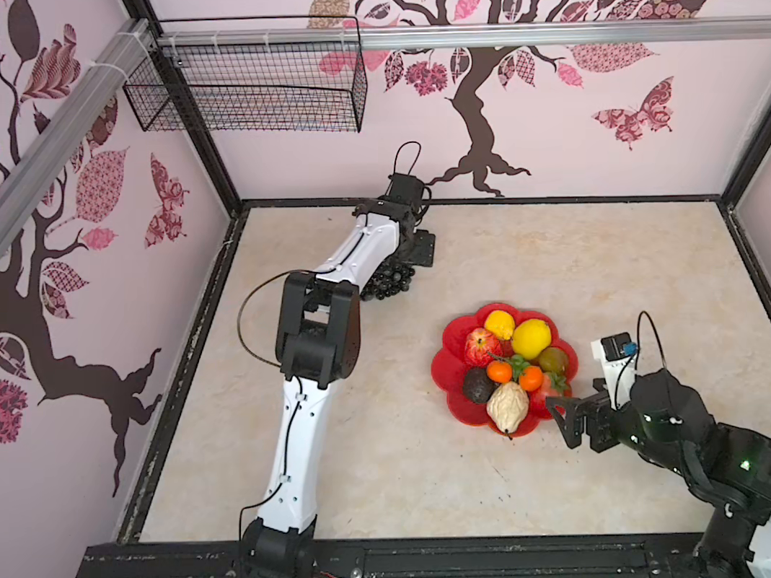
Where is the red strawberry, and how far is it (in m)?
(554, 384), 0.874 m
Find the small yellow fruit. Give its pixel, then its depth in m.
(499, 321), 0.961 m
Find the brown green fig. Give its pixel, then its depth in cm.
(552, 359), 90.8 cm
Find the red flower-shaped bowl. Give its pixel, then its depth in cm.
(448, 367), 93.7 cm
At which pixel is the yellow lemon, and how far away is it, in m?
(531, 338), 0.932 m
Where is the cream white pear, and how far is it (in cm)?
(508, 405), 84.9 cm
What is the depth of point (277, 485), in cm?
65.3
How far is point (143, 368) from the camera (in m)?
0.932
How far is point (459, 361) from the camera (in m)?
0.947
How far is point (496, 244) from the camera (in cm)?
115.4
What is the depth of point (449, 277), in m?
1.096
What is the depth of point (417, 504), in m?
0.819
